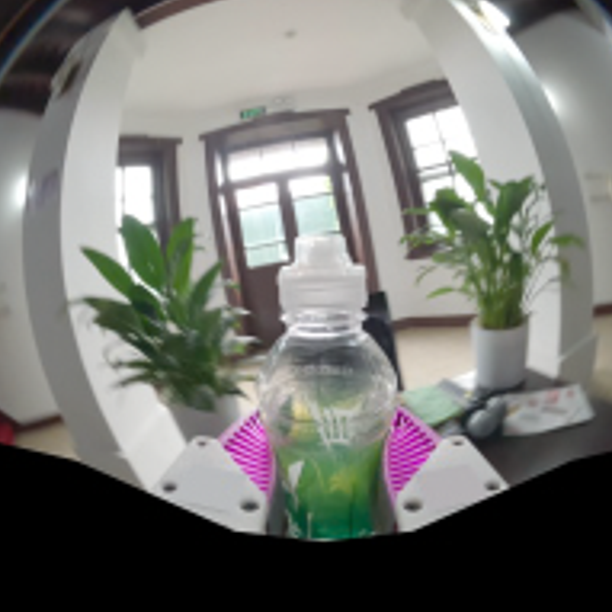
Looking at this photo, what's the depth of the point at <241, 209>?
10.6 ft
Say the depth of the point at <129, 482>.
2.8 ft
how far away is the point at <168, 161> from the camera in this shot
9.1 ft
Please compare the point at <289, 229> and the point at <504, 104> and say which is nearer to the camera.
The point at <504, 104>
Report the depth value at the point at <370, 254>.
9.9 ft
